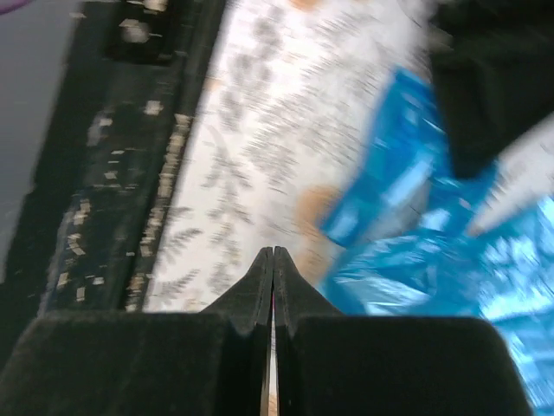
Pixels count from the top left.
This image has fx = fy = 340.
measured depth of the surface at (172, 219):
263 mm
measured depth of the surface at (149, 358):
31 mm
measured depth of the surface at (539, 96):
144 mm
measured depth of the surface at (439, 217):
212 mm
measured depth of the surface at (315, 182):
242 mm
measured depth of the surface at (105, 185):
286 mm
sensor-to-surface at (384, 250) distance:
217 mm
